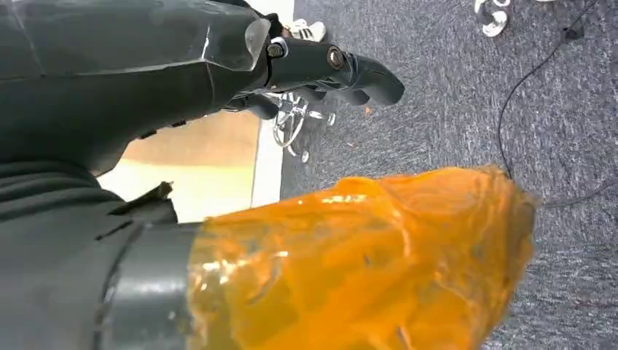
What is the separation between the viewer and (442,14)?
1.989 ft

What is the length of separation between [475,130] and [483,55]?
128 mm

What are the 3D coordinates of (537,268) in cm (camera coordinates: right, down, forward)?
(30.8, 12.7, 42.7)

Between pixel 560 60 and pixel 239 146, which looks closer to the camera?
pixel 560 60

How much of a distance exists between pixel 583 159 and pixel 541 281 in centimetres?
17.1

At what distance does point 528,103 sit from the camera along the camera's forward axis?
1.495 ft

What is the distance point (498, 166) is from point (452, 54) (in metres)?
0.233

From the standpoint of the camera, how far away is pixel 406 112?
652 millimetres

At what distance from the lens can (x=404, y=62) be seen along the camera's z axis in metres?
0.678

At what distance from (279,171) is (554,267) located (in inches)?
31.54

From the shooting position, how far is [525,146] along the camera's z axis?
1.492ft

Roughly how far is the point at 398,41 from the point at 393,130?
20.8cm

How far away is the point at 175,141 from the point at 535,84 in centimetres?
88.6

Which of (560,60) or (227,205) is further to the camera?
(227,205)

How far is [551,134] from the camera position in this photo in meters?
0.428

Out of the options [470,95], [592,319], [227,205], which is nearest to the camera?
[592,319]

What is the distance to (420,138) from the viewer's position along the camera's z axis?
24.12 inches

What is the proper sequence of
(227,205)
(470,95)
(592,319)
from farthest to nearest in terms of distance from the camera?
(227,205)
(470,95)
(592,319)

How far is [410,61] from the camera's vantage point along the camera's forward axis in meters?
0.661

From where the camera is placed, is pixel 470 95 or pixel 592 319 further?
pixel 470 95

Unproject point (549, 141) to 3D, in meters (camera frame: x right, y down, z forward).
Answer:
(0.327, -0.048, 0.429)

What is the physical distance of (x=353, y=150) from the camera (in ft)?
2.553

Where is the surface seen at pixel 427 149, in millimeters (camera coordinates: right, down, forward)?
(216, -53, 596)
